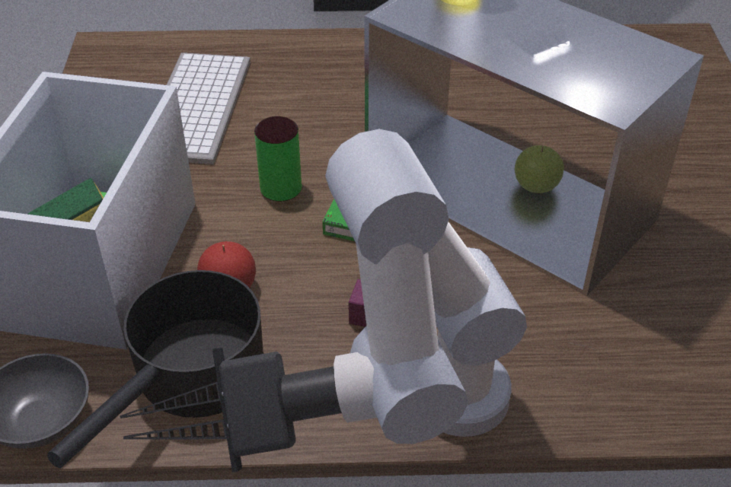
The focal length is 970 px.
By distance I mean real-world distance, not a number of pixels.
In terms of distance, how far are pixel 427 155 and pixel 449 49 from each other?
0.31 metres

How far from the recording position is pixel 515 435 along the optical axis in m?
1.20

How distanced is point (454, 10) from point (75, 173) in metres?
0.63

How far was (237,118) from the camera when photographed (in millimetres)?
1677

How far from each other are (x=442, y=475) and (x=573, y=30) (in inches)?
48.79

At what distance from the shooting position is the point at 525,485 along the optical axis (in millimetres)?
2228

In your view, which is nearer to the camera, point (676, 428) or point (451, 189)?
point (676, 428)

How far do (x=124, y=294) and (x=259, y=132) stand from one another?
1.086 ft

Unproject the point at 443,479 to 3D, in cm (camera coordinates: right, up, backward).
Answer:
(18.0, -54.3, -224.1)

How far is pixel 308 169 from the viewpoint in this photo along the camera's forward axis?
1577mm

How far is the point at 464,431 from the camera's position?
1191mm

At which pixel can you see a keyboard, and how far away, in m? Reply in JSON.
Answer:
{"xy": [207, 100], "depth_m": 1.692}

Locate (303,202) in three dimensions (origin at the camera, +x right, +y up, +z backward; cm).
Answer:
(-9.7, 6.4, -151.8)

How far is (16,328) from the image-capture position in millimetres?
1318

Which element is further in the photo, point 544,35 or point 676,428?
point 544,35

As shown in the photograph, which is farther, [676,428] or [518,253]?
[518,253]

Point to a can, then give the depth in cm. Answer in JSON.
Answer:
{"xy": [278, 158], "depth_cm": 145.6}

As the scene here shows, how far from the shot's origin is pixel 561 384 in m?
1.26

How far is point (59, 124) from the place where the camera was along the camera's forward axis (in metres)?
1.44
